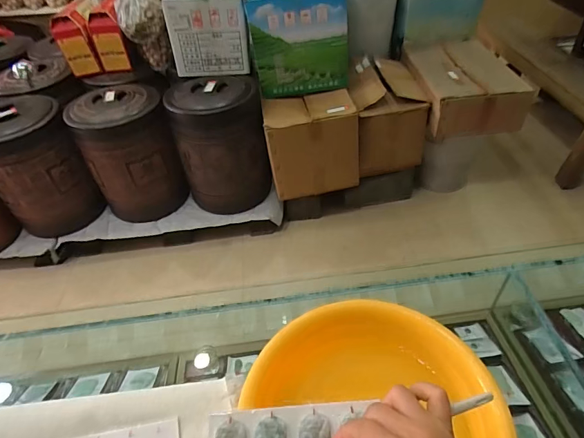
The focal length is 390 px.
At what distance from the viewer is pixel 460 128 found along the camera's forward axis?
1677 mm

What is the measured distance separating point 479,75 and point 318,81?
697 millimetres

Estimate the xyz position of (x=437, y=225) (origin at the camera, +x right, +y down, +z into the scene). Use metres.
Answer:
(0.730, 0.033, 1.951)

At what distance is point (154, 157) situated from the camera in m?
1.719

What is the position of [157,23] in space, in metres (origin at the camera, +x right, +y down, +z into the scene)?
(-0.562, -0.825, 1.688)

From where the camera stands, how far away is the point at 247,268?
1850 mm

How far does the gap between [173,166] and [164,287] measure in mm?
553

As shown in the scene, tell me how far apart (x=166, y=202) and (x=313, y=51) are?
968 millimetres

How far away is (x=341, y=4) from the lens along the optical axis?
1.474 meters

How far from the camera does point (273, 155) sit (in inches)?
64.88

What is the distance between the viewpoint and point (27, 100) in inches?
64.92

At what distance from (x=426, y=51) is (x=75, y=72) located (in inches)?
64.93

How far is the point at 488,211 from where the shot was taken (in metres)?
2.013

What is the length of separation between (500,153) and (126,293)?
205.8cm

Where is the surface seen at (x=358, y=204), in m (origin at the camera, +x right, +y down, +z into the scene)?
(0.343, -0.073, 2.017)

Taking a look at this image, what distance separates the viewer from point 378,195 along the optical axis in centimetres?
200.0

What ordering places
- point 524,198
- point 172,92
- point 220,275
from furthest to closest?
point 524,198 > point 220,275 > point 172,92

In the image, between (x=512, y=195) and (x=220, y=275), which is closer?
(x=220, y=275)

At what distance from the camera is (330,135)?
1648 mm

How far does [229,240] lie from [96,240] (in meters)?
0.624

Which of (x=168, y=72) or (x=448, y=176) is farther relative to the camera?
(x=448, y=176)

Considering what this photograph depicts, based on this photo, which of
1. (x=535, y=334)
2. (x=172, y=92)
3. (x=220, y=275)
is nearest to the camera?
(x=535, y=334)

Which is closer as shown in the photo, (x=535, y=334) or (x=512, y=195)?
(x=535, y=334)
